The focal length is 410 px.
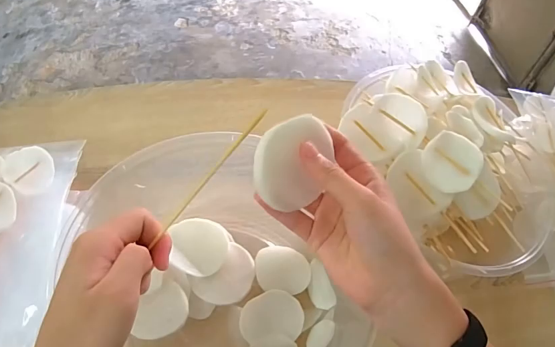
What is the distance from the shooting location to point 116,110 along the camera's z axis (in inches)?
18.18

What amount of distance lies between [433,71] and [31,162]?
1.366 feet

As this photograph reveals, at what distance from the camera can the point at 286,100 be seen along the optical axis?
50.5cm

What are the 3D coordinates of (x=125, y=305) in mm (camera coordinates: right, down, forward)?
(-81, 68, 199)

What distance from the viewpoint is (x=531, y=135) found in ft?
1.436

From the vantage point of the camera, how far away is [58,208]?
35.2 cm

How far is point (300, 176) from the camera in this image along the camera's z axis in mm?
264

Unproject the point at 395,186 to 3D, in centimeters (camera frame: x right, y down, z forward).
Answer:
(9.4, 0.8, 32.1)

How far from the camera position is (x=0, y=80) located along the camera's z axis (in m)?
1.290

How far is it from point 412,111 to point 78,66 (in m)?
1.356

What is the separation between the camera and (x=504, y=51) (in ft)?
5.469

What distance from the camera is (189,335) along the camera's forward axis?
12.92 inches

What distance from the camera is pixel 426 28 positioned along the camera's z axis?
1767mm

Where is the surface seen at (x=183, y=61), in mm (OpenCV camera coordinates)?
(-327, -401, 1392)

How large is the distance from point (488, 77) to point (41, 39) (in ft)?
6.380
